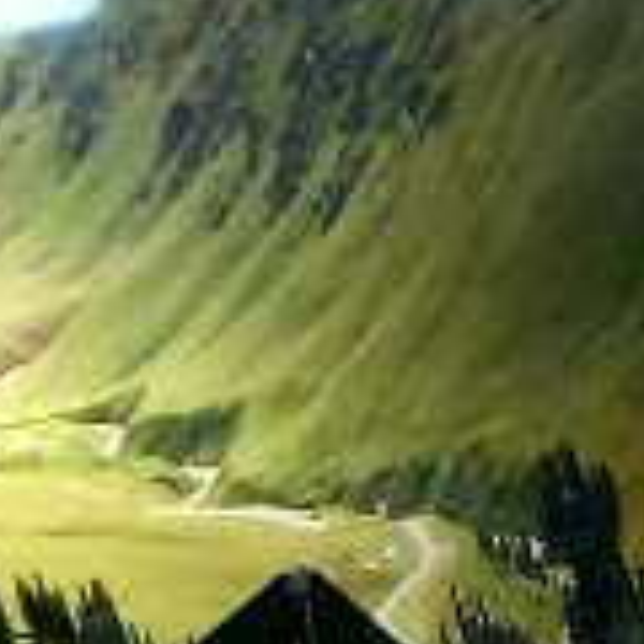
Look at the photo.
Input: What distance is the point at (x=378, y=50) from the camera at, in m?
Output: 0.539
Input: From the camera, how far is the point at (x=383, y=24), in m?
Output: 0.542
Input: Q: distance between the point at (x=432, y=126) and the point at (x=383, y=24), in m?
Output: 0.046
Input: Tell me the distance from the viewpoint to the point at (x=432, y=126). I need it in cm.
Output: 54.1
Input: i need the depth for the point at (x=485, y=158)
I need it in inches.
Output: 21.5
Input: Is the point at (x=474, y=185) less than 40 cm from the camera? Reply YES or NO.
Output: NO
